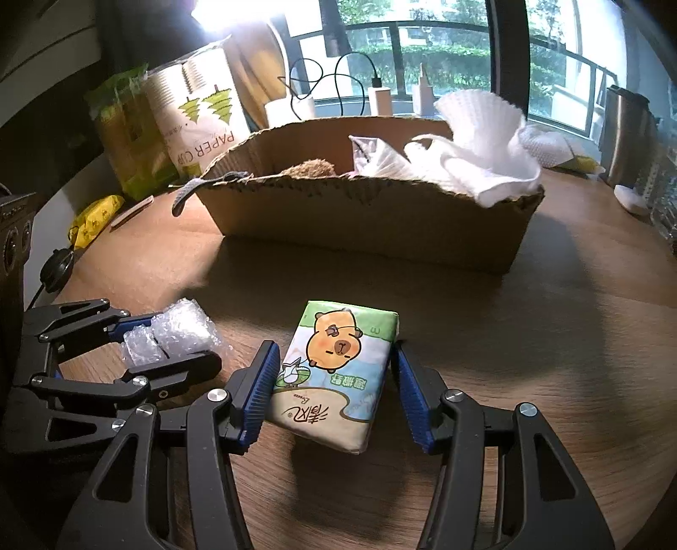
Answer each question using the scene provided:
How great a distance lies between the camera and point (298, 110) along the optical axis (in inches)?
15.27

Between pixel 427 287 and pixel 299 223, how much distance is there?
101 millimetres

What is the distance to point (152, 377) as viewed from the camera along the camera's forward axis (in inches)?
3.84

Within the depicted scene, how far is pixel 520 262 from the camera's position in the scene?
161 millimetres

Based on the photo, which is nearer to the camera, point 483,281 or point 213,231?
point 483,281

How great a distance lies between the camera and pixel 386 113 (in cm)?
32.3

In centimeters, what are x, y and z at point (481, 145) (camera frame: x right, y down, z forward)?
(8.0, -7.1, 11.2)

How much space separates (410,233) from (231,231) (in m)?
0.16

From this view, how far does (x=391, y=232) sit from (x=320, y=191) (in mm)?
52

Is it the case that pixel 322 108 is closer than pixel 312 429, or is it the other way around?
pixel 312 429

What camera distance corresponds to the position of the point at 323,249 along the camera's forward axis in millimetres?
205

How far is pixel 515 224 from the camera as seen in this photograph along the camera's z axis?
12.1 centimetres

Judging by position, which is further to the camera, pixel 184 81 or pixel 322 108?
pixel 322 108

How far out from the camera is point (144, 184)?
0.37m

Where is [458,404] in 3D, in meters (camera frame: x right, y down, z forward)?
(0.040, 0.041, 0.070)

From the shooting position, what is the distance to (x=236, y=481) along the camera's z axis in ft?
0.33

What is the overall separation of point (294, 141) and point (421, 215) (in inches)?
7.63

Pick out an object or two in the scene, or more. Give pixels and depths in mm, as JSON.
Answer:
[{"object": "tissue pack", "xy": [338, 372], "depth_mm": 100}, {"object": "bubble wrap", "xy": [173, 336], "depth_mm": 119}]
